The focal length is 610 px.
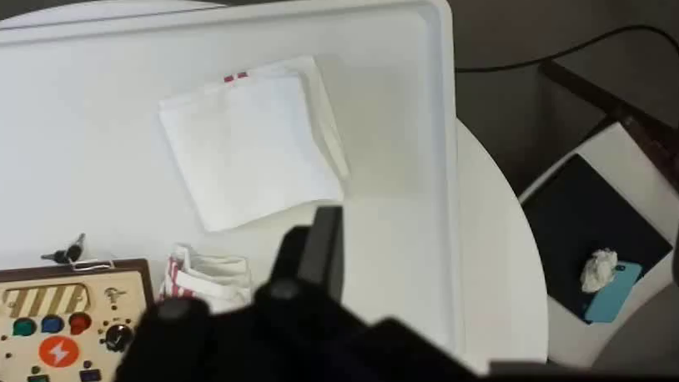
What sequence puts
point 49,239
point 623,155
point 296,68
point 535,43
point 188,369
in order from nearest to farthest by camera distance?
point 188,369 < point 296,68 < point 49,239 < point 623,155 < point 535,43

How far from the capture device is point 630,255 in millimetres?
1083

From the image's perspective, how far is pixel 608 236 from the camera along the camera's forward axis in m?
1.071

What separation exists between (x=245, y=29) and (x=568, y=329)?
0.839m

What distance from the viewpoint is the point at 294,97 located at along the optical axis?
2.008 feet

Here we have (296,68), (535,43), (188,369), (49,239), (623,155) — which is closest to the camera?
(188,369)

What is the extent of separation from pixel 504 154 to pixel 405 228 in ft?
2.951

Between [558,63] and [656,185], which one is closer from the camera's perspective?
[656,185]

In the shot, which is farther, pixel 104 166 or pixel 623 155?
pixel 623 155

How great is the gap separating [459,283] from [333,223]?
59.5cm

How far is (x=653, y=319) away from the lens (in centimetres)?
112.4

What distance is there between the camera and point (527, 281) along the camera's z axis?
744mm

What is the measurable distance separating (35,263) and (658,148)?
961mm

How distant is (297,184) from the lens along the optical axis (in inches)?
25.62

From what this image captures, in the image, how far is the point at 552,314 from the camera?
1.112 m

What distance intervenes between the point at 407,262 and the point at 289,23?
11.89 inches

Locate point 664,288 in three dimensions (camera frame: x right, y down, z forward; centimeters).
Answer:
(60.6, 18.2, 110.7)

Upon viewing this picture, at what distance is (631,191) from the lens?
1057 millimetres

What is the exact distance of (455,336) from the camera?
74.4 cm

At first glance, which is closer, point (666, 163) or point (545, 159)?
point (666, 163)

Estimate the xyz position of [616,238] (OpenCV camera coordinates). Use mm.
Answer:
(499, 87, 1073)

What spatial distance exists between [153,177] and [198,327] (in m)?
0.582

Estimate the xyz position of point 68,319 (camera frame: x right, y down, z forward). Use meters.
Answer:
(-0.284, 0.135, 0.680)
